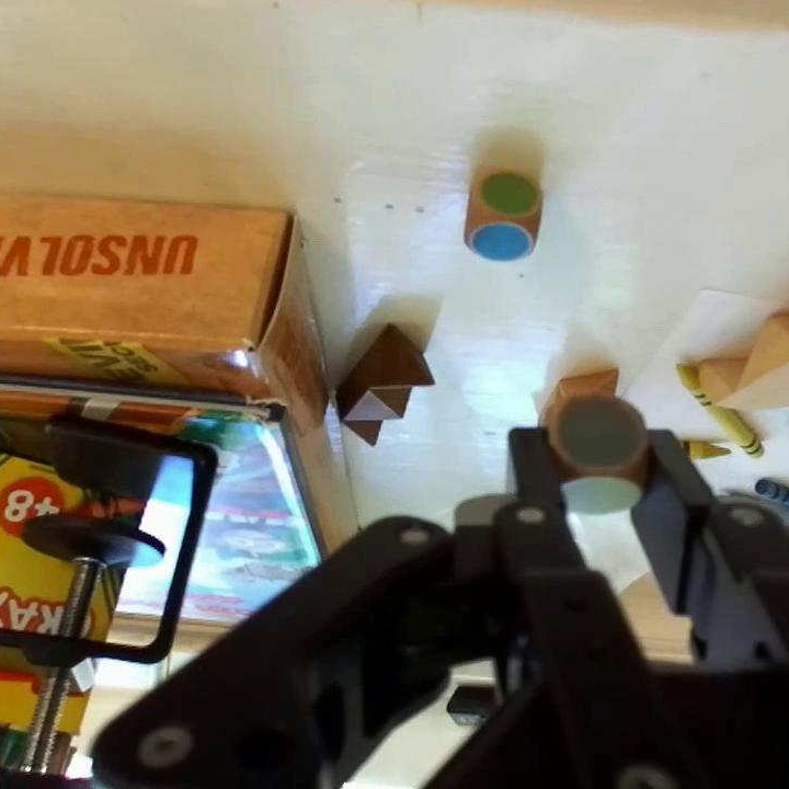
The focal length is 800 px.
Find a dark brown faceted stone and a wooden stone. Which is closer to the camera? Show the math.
Dark brown faceted stone: pixel (388, 382), depth ≈ 30.1 cm
Wooden stone: pixel (598, 433), depth ≈ 15.9 cm
Depths: 15.9 < 30.1
Answer: wooden stone
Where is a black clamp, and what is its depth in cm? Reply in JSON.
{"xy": [199, 515], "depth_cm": 25.7}
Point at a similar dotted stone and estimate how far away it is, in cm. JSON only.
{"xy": [504, 213], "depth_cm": 22.0}
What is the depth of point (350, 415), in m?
0.32
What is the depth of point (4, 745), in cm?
25.4
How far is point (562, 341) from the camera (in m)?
0.30
